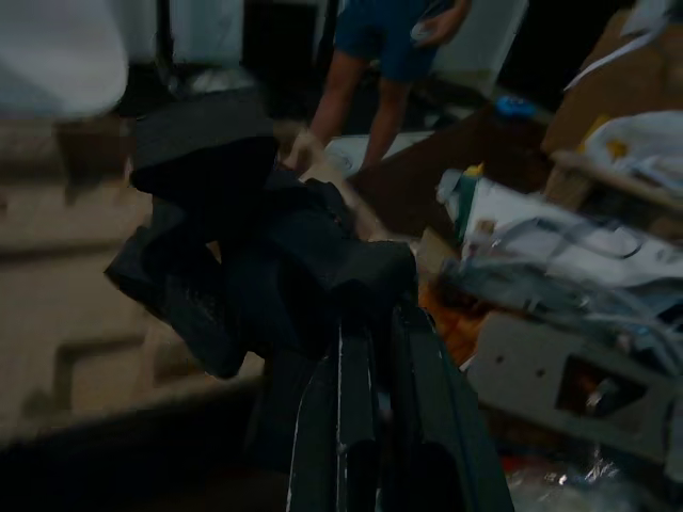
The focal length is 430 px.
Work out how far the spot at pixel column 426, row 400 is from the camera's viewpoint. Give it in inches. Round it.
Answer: 3 in.
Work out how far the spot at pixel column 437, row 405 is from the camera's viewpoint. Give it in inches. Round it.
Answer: 3 in.
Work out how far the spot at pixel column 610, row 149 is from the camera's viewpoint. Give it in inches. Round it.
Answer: 21 in.
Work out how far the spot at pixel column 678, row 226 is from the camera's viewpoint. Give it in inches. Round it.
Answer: 14 in.
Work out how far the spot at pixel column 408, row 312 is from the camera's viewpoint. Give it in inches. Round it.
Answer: 4 in.
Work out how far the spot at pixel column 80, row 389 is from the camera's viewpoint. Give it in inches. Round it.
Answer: 9 in.
